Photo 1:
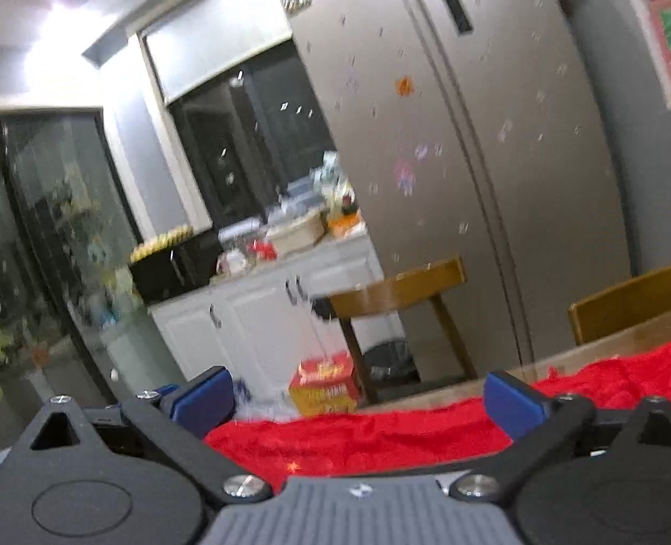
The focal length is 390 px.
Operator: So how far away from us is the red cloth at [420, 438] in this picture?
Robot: 18 inches.
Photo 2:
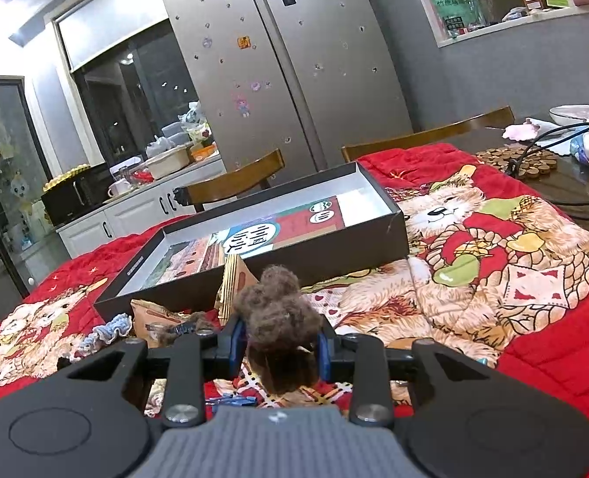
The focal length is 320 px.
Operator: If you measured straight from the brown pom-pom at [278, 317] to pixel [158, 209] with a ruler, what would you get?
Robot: 79 inches.
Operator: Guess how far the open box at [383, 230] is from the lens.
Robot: 10 inches.
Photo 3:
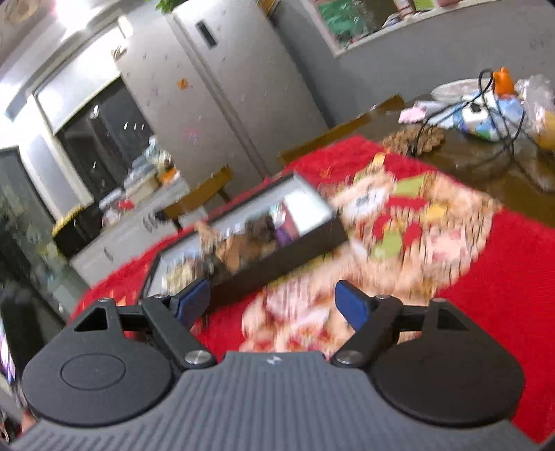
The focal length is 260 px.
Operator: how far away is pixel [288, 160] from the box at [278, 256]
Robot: 21 inches.
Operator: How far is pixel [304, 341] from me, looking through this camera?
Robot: 8 inches.
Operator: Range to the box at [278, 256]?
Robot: 11 inches.
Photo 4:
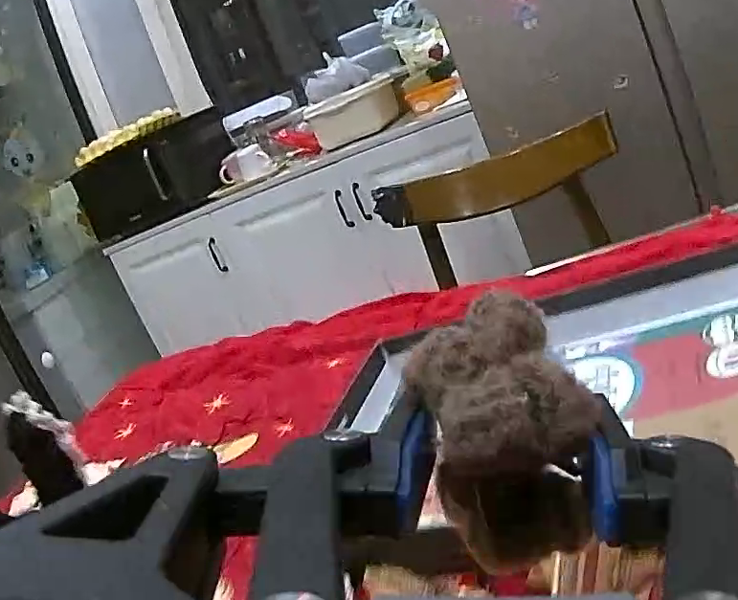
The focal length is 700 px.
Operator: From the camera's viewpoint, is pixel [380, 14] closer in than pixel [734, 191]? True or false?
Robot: False.
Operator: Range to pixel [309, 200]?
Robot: 82 inches.
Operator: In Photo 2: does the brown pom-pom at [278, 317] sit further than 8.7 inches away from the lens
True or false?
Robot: False.
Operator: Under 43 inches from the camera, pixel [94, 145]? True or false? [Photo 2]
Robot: False.
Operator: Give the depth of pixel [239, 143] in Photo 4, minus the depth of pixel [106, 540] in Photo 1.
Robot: 93 inches.
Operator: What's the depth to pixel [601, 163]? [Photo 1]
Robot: 45 inches.
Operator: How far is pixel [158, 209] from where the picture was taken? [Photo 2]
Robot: 75 inches.
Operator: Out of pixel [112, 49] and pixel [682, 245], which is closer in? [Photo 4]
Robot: Pixel [682, 245].
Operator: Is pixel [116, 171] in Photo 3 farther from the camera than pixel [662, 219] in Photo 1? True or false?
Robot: True.
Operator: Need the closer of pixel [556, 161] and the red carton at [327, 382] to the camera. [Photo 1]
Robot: Pixel [556, 161].
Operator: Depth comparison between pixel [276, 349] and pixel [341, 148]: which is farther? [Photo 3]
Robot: Pixel [341, 148].
